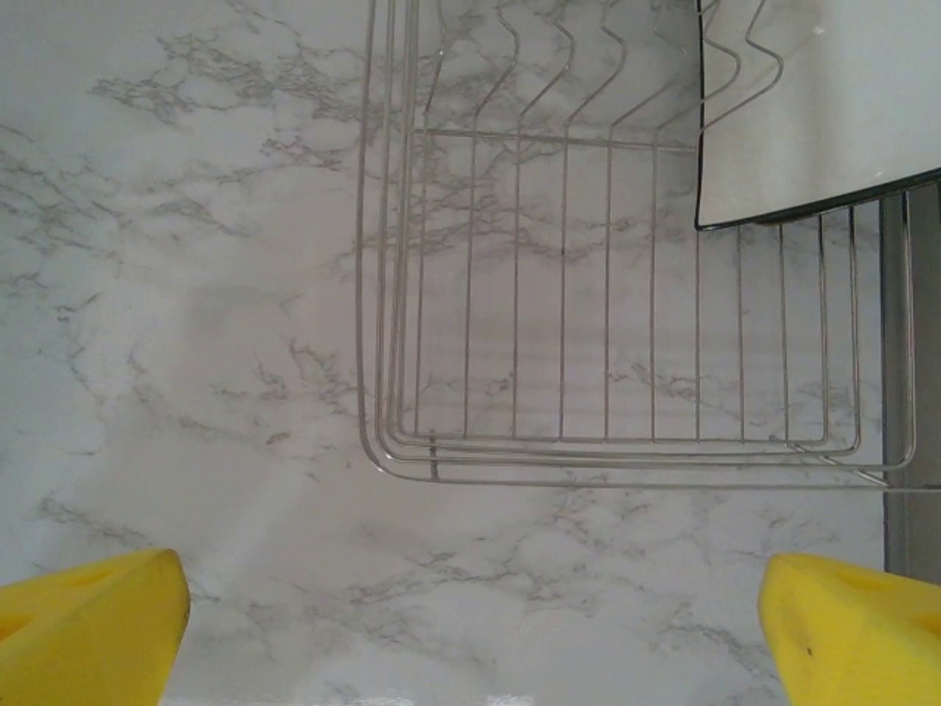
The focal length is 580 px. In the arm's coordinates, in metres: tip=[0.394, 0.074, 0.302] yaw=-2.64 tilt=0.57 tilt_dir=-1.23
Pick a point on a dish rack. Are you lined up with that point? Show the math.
Dish rack: pixel (618, 443)
Where the gripper would land: (430, 469)
Gap right in the picture: about 0.125 m
Gap up in the picture: about 0.017 m
Picture right, in the arm's axes = (cos(yaw), sin(yaw)) = (cos(-2.64), sin(-2.64)) = (-0.877, -0.481)
Picture up, in the arm's axes = (-sin(yaw), cos(yaw)) = (0.481, -0.877)
Move = gap right * picture right + gap up * picture up = 0.125 * (-0.877, -0.481) + 0.017 * (0.481, -0.877) = (-0.101, -0.075) m
New position = tip + move = (0.394, 0.074) + (-0.101, -0.075) = (0.293, -0.001) m
Distance to move = sqrt((-0.101)^2 + (-0.075)^2) = 0.126 m
Lined up (within 0.02 m)? 0.126 >= 0.02, so no
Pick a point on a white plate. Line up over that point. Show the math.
White plate: pixel (809, 103)
Where the gripper would land: (430, 469)
Gap right in the picture: about 0.195 m
Gap up in the picture: about 0.197 m
Picture right, in the arm's axes = (cos(yaw), sin(yaw)) = (cos(-2.64), sin(-2.64)) = (-0.877, -0.481)
Picture up, in the arm's axes = (-sin(yaw), cos(yaw)) = (0.481, -0.877)
Move = gap right * picture right + gap up * picture up = 0.195 * (-0.877, -0.481) + 0.197 * (0.481, -0.877) = (-0.076, -0.267) m
New position = tip + move = (0.394, 0.074) + (-0.076, -0.267) = (0.318, -0.193) m
Distance to move = sqrt((-0.076)^2 + (-0.267)^2) = 0.278 m
Lined up before moving (within 0.02 m)? 0.278 >= 0.02, so no
